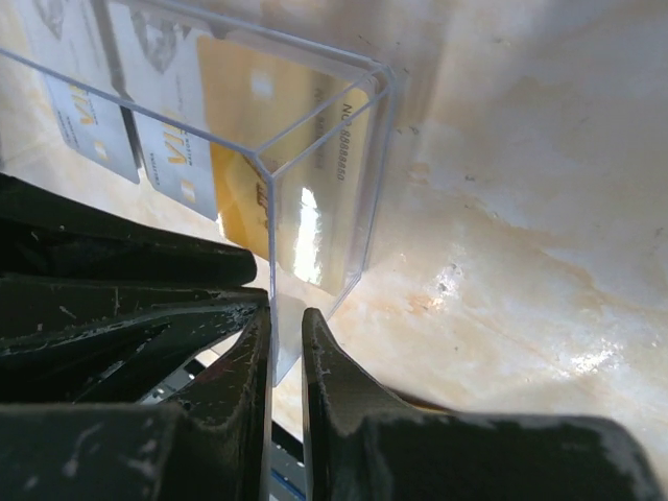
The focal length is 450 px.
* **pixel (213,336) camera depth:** 5.5in.
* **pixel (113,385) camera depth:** 5.0in.
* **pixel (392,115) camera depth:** 5.5in.
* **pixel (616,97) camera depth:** 4.2in.
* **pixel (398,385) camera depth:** 8.8in.
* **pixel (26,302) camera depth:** 3.5in.
